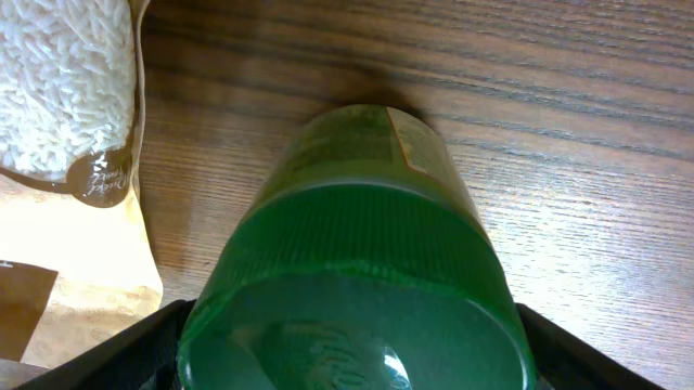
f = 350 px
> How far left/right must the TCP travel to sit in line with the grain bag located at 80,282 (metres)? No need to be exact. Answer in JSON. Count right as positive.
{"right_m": -0.12}
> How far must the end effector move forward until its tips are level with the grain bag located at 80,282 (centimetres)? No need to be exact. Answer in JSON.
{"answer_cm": 5}
